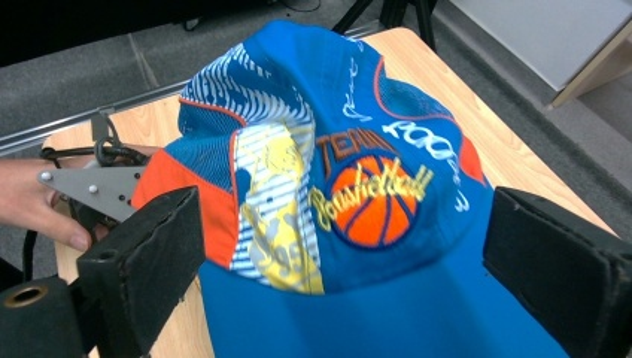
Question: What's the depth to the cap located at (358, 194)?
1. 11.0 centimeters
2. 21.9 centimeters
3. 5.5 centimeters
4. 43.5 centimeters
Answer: 1.

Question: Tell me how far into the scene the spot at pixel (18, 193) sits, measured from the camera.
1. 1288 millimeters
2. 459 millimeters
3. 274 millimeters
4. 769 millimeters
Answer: 3.

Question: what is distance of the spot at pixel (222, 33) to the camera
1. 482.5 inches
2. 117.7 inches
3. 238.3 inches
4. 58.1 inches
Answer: 4.

